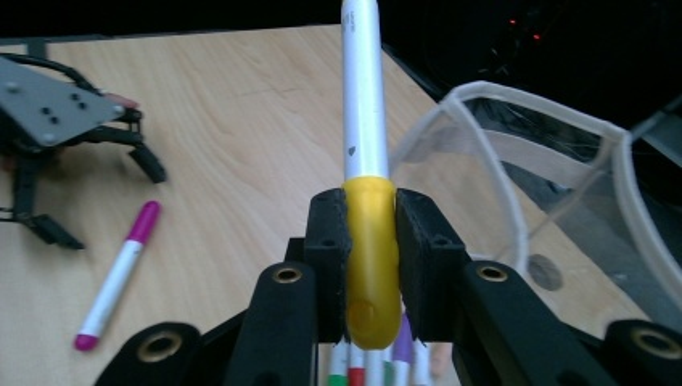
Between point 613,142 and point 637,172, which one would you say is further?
point 637,172

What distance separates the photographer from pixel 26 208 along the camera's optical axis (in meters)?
0.270

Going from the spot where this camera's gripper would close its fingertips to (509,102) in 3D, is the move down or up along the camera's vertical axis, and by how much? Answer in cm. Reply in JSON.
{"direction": "up", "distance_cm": 7.9}

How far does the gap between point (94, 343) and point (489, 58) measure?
1.876m

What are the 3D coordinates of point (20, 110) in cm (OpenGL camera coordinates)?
(-21.5, 5.6, -23.3)

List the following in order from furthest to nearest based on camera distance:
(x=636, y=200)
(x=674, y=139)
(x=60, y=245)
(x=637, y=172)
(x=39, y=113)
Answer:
(x=637, y=172) → (x=674, y=139) → (x=60, y=245) → (x=39, y=113) → (x=636, y=200)

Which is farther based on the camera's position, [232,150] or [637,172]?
[637,172]

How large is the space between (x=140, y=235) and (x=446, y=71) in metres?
1.658

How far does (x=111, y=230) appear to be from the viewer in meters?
0.321

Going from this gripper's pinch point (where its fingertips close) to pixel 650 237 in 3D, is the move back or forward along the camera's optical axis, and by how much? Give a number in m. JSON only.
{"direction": "forward", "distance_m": 0.078}

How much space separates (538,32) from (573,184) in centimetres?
188.9

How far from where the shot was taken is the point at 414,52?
65.97 inches

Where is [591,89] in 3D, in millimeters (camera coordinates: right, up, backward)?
(1042, 433, -1443)

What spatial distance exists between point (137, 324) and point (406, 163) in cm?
24.9

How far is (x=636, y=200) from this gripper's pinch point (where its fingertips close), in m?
0.192

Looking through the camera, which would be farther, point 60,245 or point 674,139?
point 674,139

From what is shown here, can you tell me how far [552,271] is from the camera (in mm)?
426

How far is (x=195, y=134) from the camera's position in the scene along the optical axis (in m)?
0.416

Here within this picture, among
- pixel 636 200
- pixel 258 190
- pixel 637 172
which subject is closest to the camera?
pixel 636 200

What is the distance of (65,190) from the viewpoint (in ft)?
1.092

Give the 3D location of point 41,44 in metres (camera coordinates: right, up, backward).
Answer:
(-0.378, 0.188, -0.439)

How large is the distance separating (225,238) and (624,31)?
66.08 inches

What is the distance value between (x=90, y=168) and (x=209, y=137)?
4.90 inches

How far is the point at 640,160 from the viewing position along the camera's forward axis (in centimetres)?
173.6

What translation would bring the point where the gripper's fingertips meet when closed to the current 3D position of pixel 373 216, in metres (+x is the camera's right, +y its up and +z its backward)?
(0.000, 0.001, 0.022)

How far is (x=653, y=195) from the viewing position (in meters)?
1.736

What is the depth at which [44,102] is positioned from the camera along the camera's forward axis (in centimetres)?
24.4
